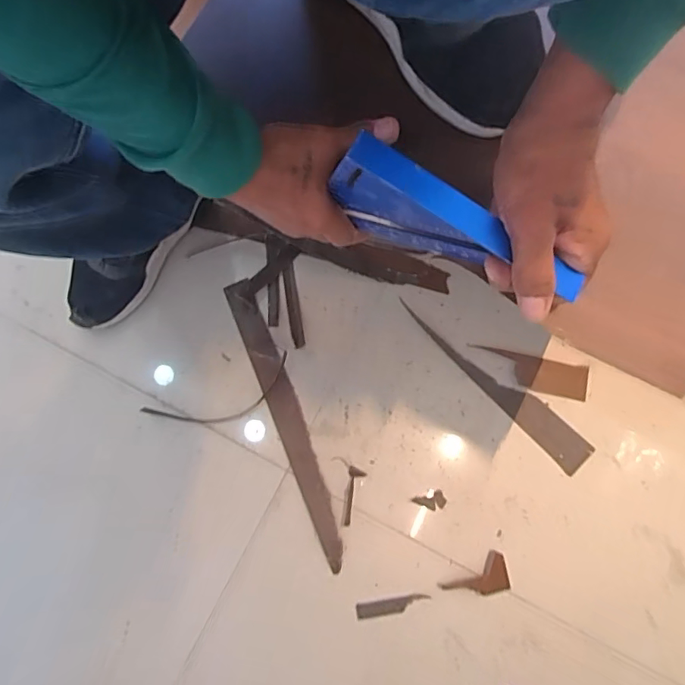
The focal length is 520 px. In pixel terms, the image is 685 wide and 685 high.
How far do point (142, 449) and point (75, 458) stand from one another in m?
0.101

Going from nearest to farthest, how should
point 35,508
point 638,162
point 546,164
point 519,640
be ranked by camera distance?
point 546,164 < point 638,162 < point 519,640 < point 35,508

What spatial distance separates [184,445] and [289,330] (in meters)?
0.211

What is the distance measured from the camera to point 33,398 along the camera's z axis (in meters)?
0.745

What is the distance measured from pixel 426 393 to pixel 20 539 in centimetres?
57.6

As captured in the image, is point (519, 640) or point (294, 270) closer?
point (519, 640)

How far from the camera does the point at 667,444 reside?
0.689 m

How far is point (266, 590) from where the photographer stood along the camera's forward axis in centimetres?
65.5

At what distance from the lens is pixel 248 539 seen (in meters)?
0.673

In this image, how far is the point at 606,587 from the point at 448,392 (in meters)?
0.301

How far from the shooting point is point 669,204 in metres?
0.415

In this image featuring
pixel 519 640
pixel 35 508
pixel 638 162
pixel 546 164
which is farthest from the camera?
pixel 35 508

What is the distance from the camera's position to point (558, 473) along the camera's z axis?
683mm

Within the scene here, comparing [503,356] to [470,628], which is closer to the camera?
[470,628]

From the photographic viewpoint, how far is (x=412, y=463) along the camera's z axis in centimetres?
69.2

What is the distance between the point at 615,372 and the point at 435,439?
0.260 metres

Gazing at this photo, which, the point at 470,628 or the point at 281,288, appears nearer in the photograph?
the point at 470,628

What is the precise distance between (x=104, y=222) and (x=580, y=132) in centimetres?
45.5

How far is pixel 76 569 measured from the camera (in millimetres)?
675

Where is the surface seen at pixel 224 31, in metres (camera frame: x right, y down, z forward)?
(-0.106, -0.281, 0.474)

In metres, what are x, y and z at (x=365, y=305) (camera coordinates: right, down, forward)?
(0.033, -0.053, 0.754)

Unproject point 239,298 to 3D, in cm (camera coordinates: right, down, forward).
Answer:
(-14.8, -6.2, 75.1)

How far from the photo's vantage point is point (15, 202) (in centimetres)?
36.5
